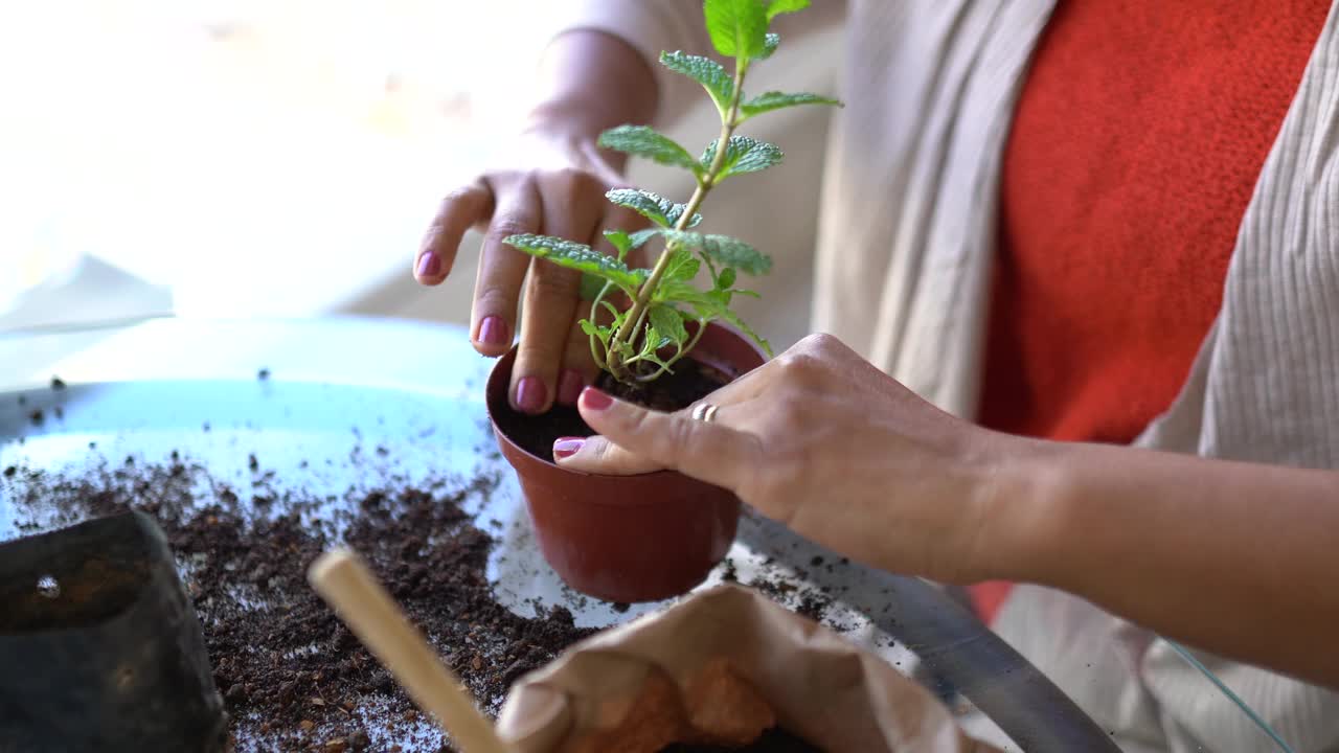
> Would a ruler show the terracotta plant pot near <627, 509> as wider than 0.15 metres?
No.
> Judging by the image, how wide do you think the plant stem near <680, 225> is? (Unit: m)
0.004
